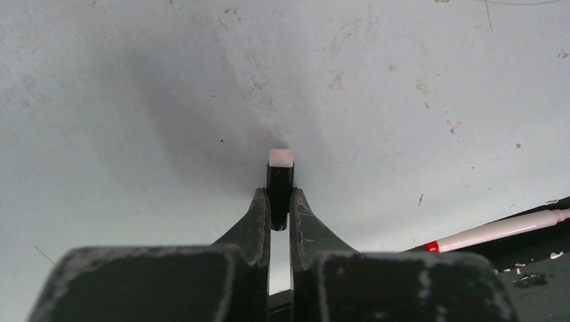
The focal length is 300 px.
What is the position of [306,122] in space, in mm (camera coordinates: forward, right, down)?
(144, 10, -19)

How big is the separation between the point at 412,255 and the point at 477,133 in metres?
0.138

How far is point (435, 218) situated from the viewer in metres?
0.154

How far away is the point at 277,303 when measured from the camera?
0.564 feet

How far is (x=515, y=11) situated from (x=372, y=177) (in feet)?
0.323

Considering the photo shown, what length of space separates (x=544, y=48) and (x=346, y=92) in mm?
93

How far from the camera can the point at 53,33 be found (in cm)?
13.8

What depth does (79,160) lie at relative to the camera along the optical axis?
0.150 m

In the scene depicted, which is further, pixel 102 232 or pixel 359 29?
pixel 102 232

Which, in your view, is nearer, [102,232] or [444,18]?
[444,18]

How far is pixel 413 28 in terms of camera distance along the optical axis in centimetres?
13.4

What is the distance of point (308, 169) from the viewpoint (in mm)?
149

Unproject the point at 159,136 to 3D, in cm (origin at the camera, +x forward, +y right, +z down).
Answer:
(14.7, -6.2, -1.2)

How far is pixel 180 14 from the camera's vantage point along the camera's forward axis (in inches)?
5.30

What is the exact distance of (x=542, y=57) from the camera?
0.445 feet

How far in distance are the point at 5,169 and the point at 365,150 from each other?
18.5 centimetres

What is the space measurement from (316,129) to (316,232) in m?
0.066

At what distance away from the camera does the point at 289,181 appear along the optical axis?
0.454ft

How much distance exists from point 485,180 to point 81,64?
0.208 meters

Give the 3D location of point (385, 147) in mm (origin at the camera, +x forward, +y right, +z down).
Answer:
(146, 50, -7)
